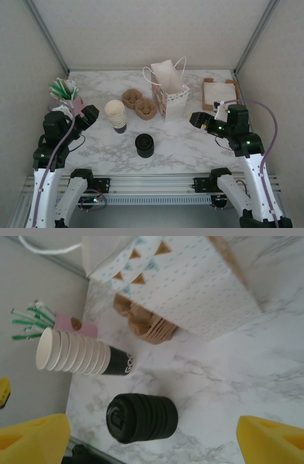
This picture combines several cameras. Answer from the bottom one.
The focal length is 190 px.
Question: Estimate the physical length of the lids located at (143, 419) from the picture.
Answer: 14.4 centimeters

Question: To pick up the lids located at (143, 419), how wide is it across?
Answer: 8.2 centimeters

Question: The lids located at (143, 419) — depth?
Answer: 32.3 centimeters

